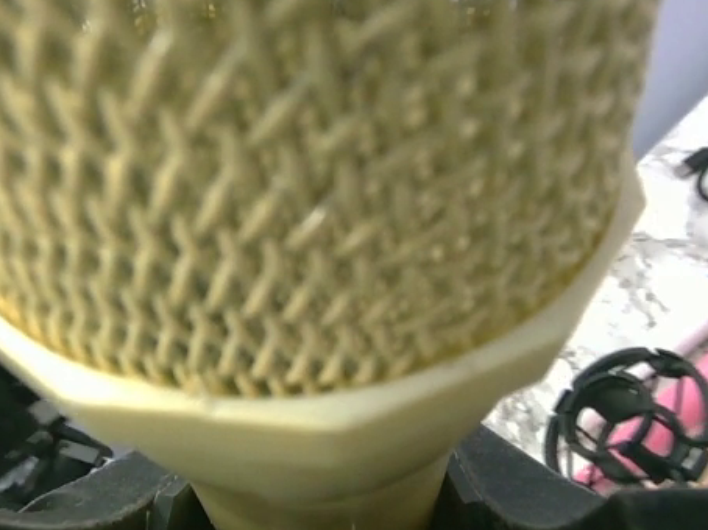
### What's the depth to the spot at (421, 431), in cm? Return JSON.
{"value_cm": 6.2}

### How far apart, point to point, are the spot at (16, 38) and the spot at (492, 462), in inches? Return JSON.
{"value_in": 2.9}

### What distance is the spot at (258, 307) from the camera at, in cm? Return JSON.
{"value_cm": 5.4}

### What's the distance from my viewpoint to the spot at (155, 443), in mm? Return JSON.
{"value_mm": 60}

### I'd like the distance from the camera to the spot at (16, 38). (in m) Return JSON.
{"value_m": 0.046}

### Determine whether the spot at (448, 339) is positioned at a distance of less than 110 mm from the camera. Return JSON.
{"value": true}

